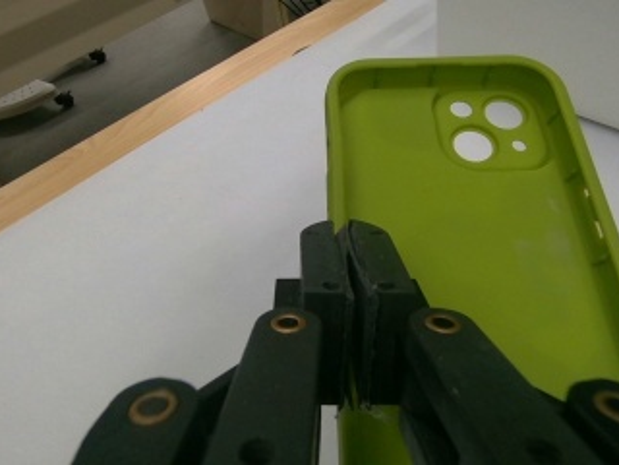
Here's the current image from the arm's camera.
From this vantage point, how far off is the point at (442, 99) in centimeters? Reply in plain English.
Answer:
13.5 cm.
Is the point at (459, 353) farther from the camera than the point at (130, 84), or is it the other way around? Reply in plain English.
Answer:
The point at (130, 84) is deeper.
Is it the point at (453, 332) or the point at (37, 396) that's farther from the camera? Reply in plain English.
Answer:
I think the point at (37, 396).
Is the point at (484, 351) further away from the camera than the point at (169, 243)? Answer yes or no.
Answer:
No.
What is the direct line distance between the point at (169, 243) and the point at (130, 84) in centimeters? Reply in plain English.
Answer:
Estimated: 166.8 cm.
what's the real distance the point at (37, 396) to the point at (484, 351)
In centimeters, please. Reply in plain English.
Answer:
Around 25.6 cm, point to point.
